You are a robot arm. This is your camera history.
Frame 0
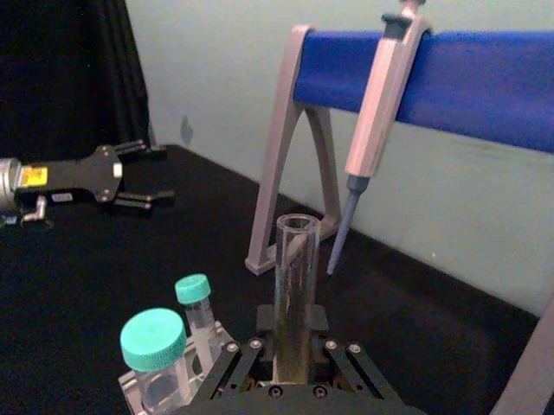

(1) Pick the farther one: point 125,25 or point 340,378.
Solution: Point 125,25.
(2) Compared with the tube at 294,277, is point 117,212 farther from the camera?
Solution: Yep.
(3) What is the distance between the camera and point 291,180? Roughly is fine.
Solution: 595 millimeters.
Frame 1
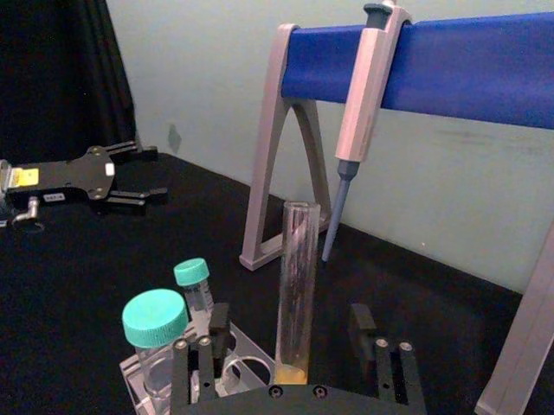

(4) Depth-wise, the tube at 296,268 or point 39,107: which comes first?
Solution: The tube at 296,268.
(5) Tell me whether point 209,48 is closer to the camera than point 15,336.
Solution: Nope.
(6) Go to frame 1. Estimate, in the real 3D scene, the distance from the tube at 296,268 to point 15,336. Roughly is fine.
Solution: 329 millimeters.
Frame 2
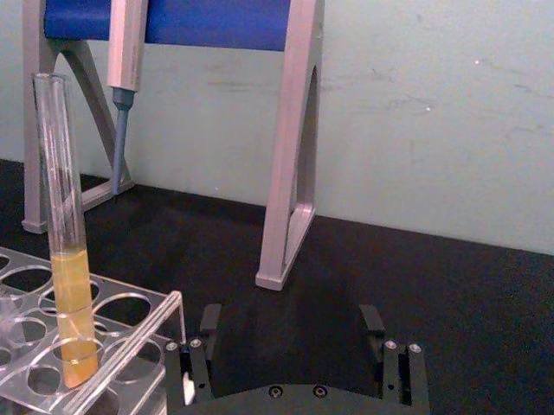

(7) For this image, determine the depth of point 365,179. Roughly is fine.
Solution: 435 millimeters.
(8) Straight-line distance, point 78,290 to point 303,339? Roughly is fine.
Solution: 164 millimeters.
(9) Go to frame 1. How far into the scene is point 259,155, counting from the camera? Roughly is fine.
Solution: 390 millimeters.
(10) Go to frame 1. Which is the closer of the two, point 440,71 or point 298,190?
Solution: Point 440,71.
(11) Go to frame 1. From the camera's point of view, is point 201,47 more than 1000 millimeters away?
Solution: Nope.
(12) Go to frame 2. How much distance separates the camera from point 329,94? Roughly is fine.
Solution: 407 millimeters.
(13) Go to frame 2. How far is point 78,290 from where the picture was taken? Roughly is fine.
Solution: 191 millimeters.
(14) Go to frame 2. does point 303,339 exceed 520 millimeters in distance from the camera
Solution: Nope.
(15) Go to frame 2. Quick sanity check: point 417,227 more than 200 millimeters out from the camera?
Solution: Yep.
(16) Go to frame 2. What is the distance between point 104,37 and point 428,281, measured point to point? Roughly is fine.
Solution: 401 millimeters.
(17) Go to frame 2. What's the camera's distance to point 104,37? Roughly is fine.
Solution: 326 millimeters.
